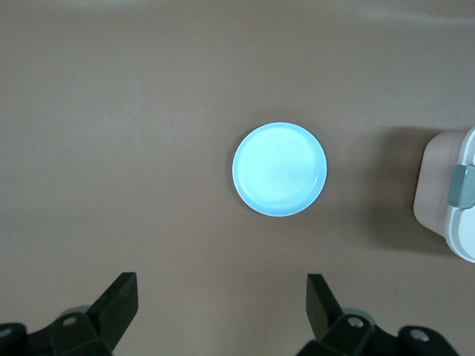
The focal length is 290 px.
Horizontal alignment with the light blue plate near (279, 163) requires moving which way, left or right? right
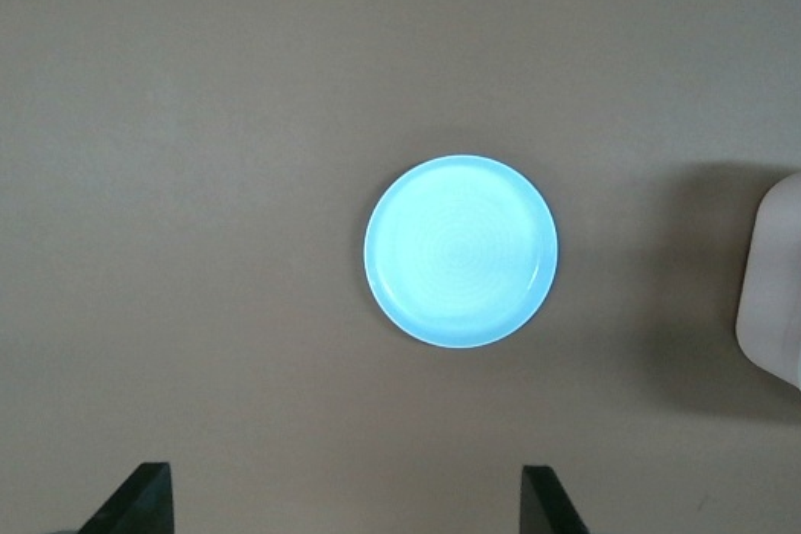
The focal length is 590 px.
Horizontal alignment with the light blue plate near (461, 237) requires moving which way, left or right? right
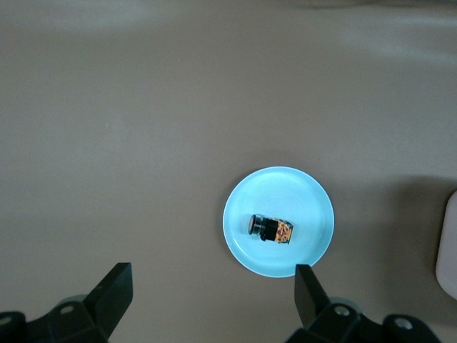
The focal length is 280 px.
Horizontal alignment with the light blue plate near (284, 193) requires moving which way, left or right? right
